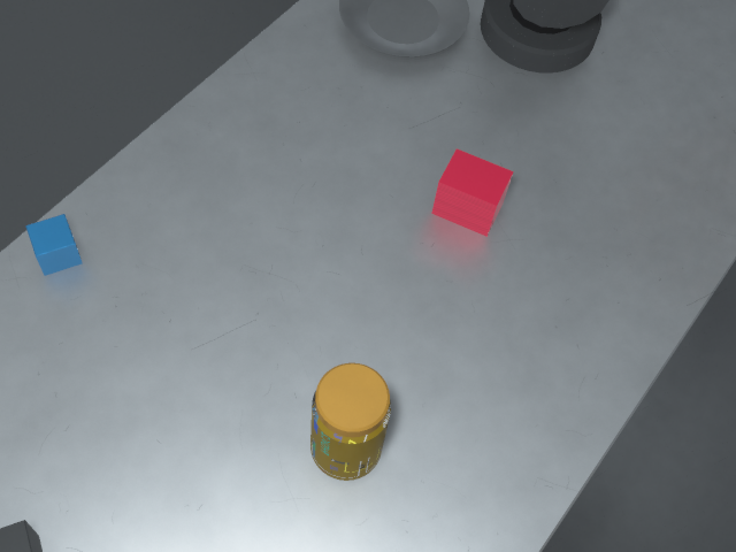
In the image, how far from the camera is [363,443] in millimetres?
706

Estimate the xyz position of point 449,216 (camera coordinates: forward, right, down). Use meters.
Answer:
(0.916, 0.079, -0.058)

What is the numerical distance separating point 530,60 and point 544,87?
0.033m

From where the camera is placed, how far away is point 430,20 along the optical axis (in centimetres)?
105.2

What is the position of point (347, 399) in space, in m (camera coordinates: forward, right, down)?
(0.698, -0.015, 0.092)

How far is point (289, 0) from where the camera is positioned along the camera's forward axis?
2340mm

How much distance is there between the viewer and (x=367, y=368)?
0.712m

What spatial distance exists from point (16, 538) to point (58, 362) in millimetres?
171

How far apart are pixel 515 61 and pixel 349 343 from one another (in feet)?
1.256

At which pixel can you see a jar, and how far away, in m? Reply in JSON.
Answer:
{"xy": [349, 421], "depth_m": 0.689}

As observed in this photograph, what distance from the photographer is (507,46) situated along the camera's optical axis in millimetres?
1010

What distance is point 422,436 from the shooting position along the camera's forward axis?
0.807 meters

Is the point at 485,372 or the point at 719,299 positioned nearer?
the point at 485,372

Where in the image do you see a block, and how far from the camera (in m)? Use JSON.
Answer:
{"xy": [472, 192], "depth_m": 0.875}

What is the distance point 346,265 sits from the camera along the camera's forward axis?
0.888 m

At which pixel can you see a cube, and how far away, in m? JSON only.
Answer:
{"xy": [53, 244], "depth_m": 0.838}

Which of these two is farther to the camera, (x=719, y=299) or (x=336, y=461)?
(x=719, y=299)

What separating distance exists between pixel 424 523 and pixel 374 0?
59.2 centimetres

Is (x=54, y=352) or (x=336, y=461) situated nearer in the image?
(x=336, y=461)

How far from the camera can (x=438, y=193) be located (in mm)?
894
